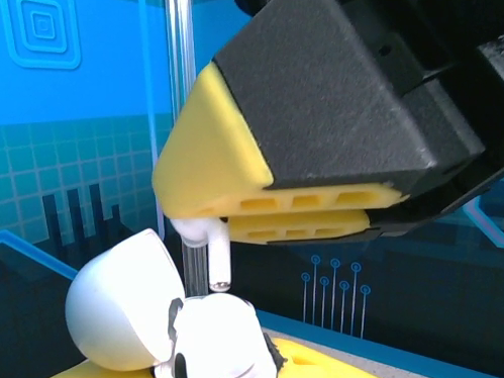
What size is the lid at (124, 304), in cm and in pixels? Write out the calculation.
Physical size ≈ 2.0 cm
Edge pixels: (100, 255), (155, 364)
Size in the image = √((155 - 100)² + (364 - 255)²) = 122 px
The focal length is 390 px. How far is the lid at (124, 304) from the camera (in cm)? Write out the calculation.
Depth = focal length × physical size / size in the image = 390 × 2.0 / 122 = 6.4 cm
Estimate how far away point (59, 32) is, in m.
0.575
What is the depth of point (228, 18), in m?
0.701
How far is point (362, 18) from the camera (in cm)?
10.0
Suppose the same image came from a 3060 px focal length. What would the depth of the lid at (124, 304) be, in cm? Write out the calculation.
Depth = focal length × physical size / size in the image = 3060 × 2.0 / 122 = 50.2 cm
